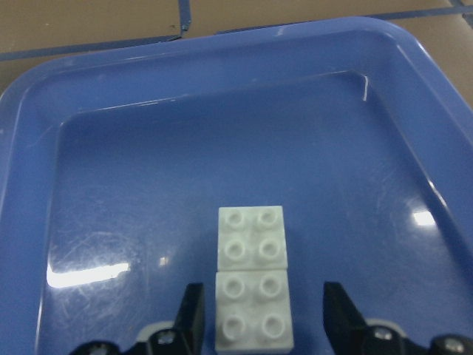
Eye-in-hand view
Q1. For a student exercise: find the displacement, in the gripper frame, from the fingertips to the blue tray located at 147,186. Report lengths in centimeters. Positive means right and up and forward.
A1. -6.5, 4.9, 4.3

